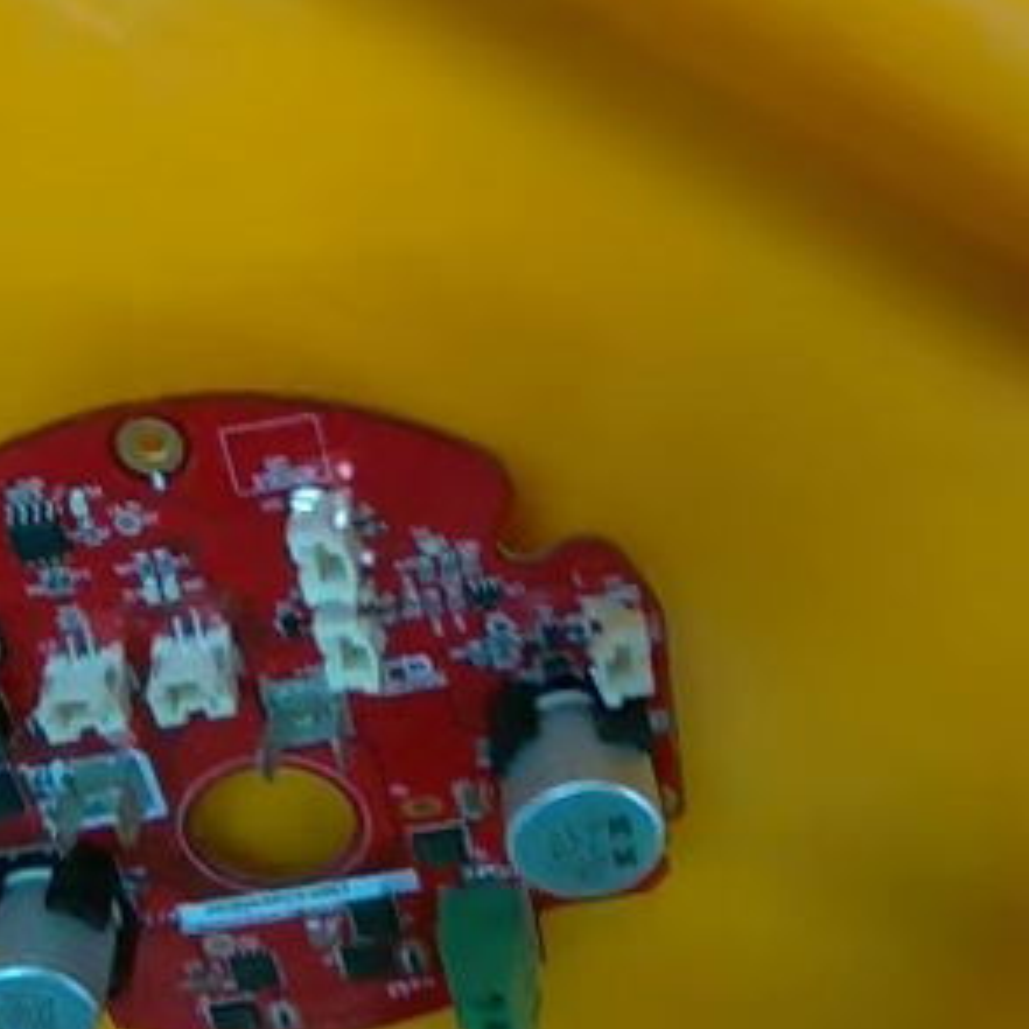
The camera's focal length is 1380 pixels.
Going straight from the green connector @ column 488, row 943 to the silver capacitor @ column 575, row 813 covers 3.0 cm.
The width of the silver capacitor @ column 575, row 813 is 1.5 cm.
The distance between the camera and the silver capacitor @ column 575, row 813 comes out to 13.6 cm.
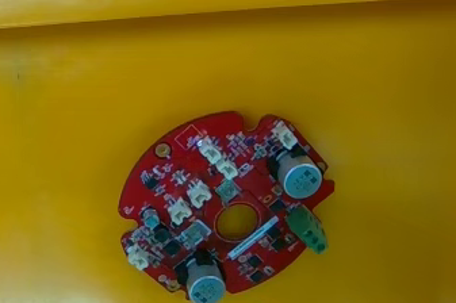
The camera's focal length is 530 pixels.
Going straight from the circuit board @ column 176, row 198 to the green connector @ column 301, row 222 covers 5.6 cm.
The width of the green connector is 1.1 cm.
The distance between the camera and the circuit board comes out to 22.6 cm.
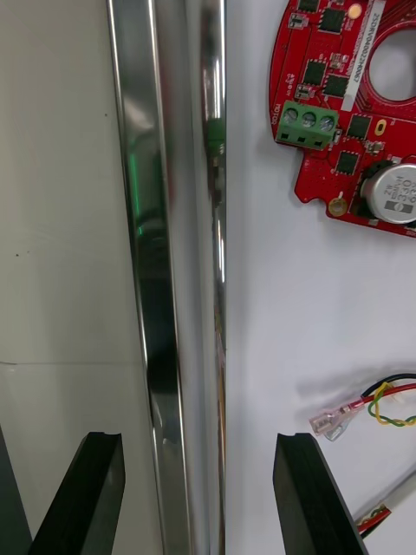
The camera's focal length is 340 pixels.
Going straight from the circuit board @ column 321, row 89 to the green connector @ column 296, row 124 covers 1.8 cm.
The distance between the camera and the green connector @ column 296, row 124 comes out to 9.4 cm.
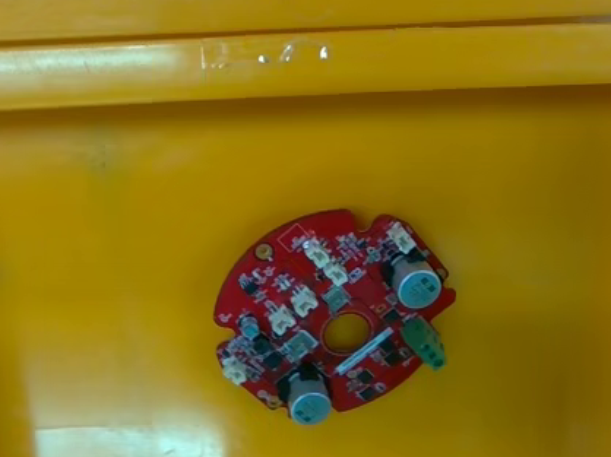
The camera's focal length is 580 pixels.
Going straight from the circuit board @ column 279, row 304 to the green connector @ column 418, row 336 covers 5.6 cm.
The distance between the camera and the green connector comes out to 22.5 cm.
